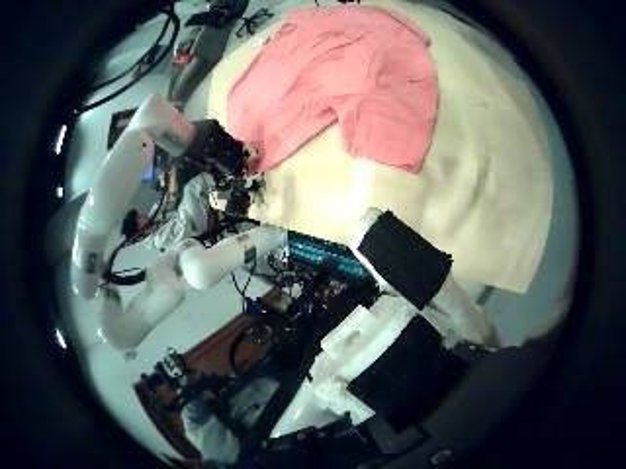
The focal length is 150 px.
Which is nearer in depth, the point at (223, 317) or the point at (202, 129)?
Answer: the point at (202, 129)
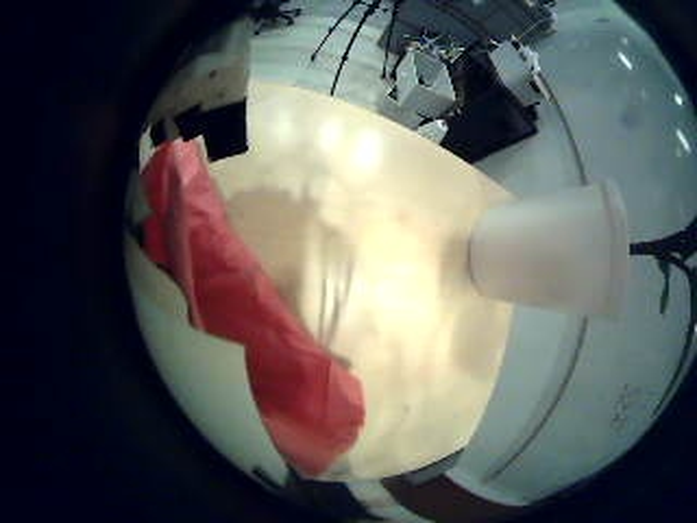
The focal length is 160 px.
Which is nearer in depth, the point at (469, 351) or the point at (406, 354)?
Answer: the point at (406, 354)
